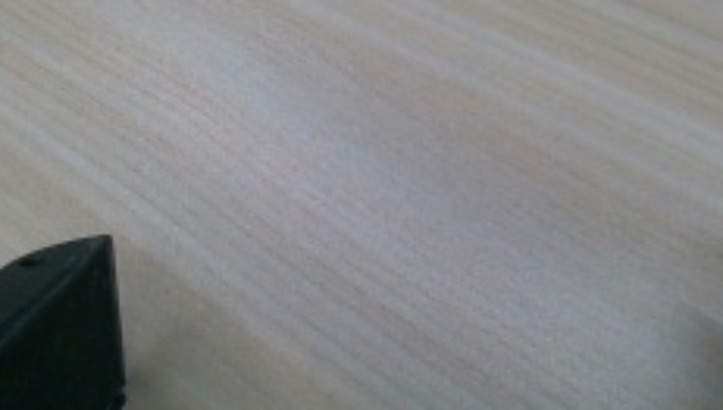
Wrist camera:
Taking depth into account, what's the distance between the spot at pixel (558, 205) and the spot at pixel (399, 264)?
29 mm
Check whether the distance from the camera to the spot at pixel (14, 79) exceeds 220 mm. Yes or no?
no
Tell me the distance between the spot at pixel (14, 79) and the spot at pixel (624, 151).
111 mm
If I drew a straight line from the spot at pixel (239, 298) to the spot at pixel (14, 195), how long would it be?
44 mm
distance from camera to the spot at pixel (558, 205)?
113 mm
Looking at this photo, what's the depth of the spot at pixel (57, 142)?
120 mm
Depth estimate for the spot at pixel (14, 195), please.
116 mm
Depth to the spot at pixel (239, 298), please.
107 mm
